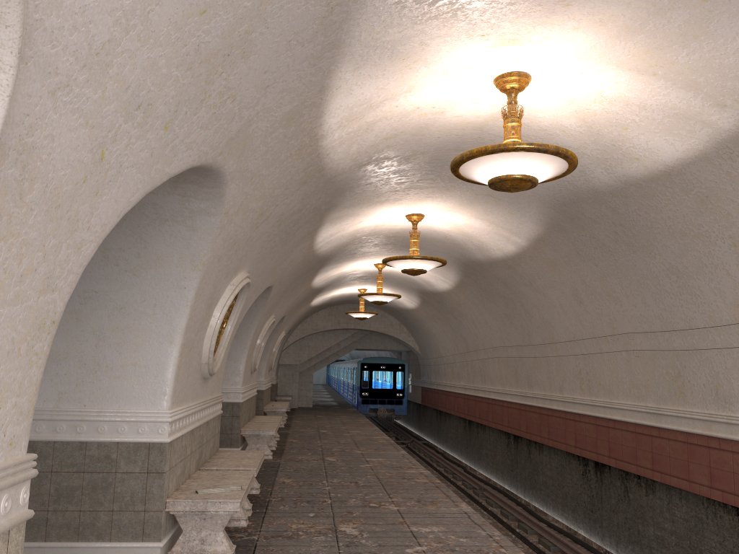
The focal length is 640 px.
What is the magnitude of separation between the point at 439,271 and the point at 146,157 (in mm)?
11401

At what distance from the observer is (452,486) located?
50.2ft

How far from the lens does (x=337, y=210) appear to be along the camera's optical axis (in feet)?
27.7

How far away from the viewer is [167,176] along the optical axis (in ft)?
10.9

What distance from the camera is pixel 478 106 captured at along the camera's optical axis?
5825 mm

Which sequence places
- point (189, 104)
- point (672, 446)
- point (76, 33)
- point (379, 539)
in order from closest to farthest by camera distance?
point (76, 33), point (189, 104), point (379, 539), point (672, 446)

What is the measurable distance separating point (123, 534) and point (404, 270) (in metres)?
5.73

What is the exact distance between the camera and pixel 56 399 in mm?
5222

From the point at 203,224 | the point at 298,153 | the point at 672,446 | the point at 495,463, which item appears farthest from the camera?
the point at 495,463

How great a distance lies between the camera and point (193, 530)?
5319 mm

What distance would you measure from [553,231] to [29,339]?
288 inches

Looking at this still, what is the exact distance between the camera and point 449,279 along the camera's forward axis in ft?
46.7

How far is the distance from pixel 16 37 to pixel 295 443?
41.8 feet

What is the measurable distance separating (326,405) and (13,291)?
26.0 metres

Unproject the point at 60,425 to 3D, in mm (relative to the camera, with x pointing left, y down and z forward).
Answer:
(2507, 1202, 5189)

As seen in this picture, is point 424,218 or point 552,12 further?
point 424,218

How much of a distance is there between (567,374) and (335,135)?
23.6 ft

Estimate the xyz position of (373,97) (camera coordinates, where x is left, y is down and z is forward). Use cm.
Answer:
(-3, -141, 504)

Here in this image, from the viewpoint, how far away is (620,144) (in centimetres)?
600

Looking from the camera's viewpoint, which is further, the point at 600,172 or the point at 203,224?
the point at 600,172

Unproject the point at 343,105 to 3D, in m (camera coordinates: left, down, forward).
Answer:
(0.20, -1.31, 4.88)

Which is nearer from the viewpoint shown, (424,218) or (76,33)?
(76,33)

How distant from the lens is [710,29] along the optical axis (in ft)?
13.8
